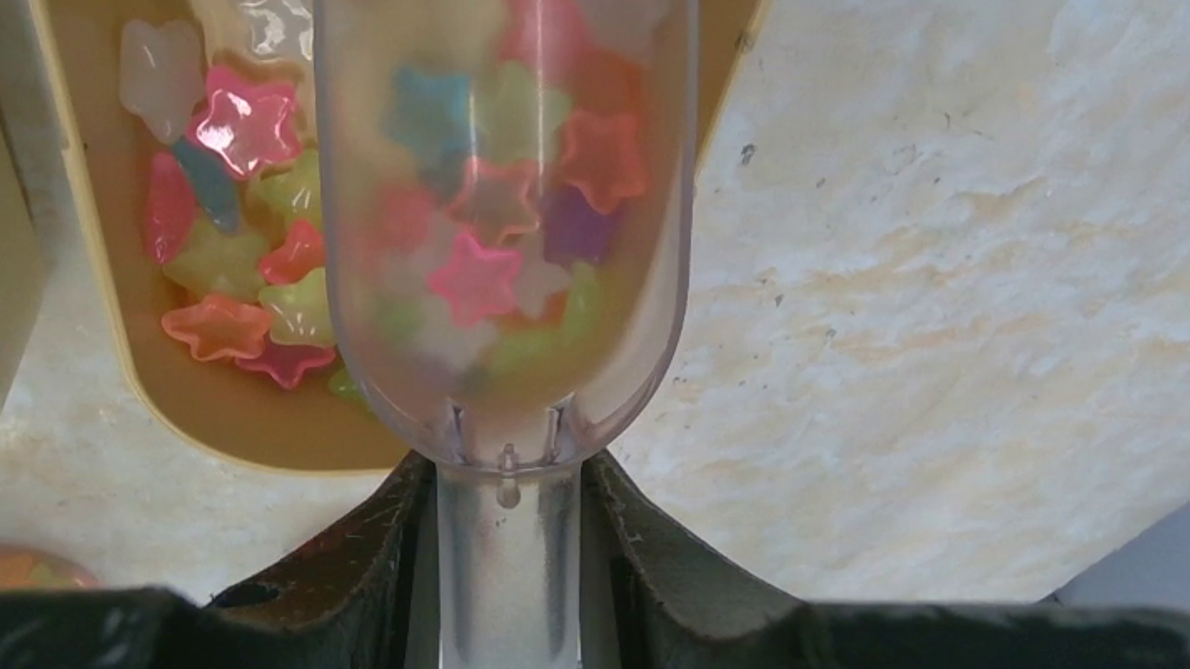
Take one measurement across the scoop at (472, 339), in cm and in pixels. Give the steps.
Physical span ~ 5.6 cm
Edge pixels: (339, 339), (675, 339)
Span in the image = 675 - 339 = 336 px
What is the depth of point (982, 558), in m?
0.40
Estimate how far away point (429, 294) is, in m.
0.11
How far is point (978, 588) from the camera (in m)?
0.43
